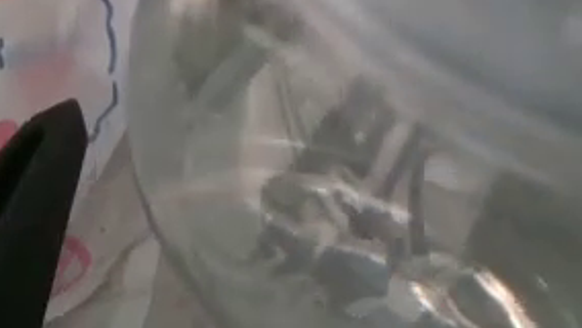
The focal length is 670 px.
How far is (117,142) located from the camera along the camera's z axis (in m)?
0.20

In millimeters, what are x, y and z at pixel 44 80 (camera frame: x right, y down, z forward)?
(-74, -25, 200)

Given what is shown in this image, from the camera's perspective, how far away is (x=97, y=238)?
19.2cm

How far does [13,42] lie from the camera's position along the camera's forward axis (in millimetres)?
197

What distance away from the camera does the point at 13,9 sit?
0.20 m

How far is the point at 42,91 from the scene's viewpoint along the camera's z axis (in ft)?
0.65

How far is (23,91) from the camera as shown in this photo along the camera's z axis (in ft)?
0.65

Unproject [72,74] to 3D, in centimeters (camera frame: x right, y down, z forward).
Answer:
(-6.6, -2.7, 20.1)

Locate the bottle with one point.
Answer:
[499, 156]

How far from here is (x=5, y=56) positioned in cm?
19.6

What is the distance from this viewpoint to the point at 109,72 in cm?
20.1
